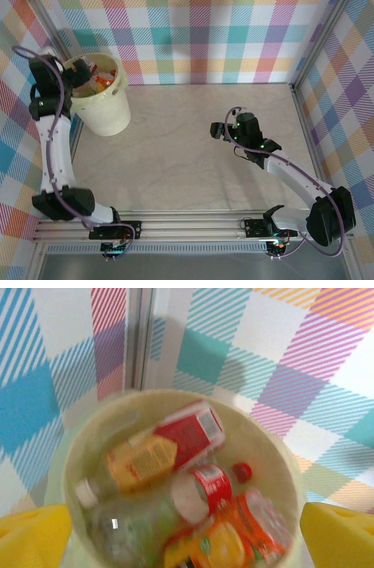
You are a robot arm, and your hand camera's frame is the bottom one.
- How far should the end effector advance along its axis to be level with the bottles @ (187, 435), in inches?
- 6.4in.
